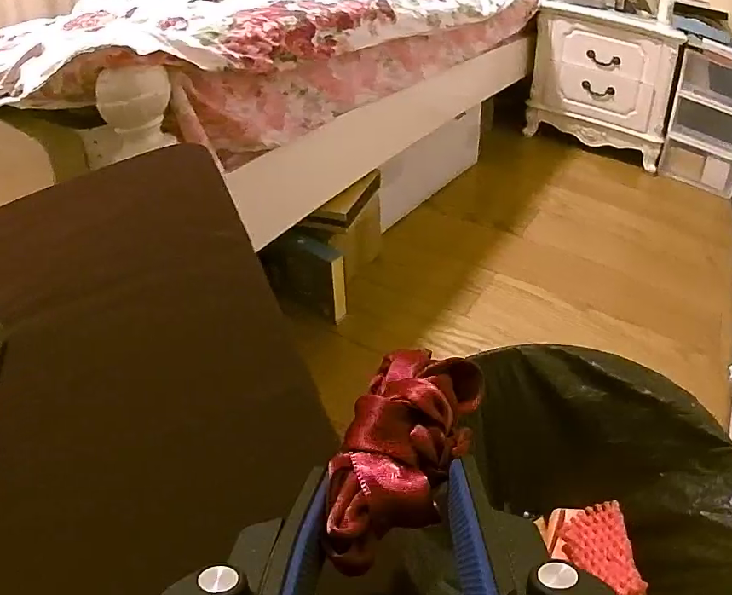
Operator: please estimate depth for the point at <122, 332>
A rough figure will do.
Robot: 22 cm
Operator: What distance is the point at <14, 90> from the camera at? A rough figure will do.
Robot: 66 cm
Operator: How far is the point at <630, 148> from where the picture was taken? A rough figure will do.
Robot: 182 cm
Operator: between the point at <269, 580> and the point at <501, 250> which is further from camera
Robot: the point at <501, 250>
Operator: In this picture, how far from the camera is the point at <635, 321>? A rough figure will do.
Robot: 106 cm
